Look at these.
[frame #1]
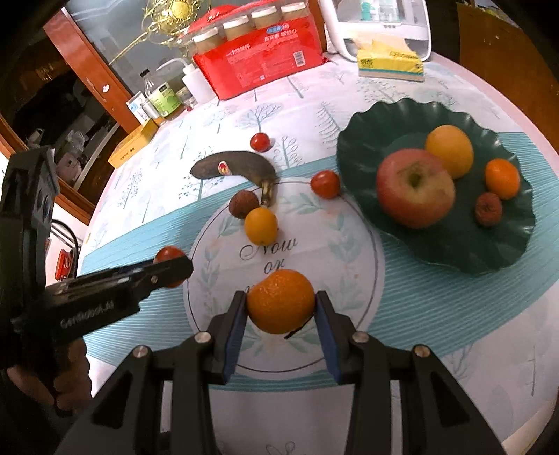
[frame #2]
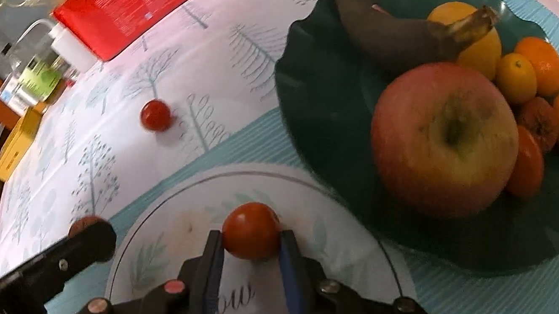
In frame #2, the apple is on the right.
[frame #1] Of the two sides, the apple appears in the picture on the right.
